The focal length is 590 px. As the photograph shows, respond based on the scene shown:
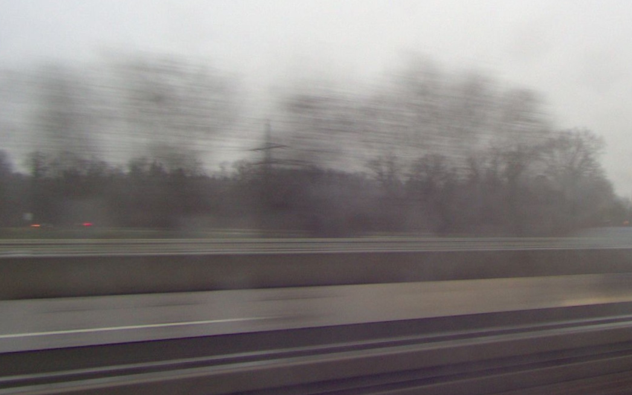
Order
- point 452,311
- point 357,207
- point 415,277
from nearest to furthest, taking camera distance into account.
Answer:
point 415,277 → point 452,311 → point 357,207

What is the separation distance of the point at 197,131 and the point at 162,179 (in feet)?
6.41

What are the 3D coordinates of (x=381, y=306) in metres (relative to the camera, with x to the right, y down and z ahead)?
(0.42, 0.65, 3.68)

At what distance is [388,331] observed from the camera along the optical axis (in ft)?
12.3

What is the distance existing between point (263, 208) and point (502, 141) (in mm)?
11323

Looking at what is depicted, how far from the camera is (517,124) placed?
2437 centimetres

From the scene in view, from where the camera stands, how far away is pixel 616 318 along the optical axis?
4.21 metres

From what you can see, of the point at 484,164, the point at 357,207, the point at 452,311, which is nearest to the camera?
the point at 452,311

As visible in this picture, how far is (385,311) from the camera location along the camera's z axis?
366cm

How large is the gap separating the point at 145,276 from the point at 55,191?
1916 centimetres

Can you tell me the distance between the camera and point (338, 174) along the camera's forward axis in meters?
22.6

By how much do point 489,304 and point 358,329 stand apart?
3.80ft

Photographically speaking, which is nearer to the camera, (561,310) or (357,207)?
(561,310)

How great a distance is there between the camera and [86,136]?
19404mm

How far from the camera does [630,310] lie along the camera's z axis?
15.9 feet

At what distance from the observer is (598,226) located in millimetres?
28342

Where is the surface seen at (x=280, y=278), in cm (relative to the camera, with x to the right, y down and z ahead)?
(-17, 40, 309)

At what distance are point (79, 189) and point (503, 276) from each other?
1759 cm

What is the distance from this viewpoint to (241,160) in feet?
71.6

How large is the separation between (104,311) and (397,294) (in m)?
1.60

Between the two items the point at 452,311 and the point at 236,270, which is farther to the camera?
the point at 452,311

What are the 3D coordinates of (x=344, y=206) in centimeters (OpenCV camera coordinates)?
(110, 34, 2228)

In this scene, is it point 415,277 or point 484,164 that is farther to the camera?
point 484,164
